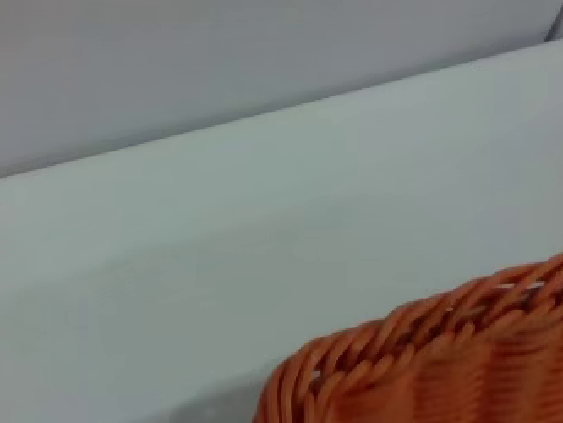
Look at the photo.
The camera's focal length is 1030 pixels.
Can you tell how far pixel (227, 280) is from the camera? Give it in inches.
15.3 inches
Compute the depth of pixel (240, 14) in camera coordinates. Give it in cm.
40.7 centimeters
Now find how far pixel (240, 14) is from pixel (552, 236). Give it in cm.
15.2 centimeters
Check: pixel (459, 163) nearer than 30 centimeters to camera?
no
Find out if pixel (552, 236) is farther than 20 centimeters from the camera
yes
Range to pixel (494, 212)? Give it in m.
0.428 meters
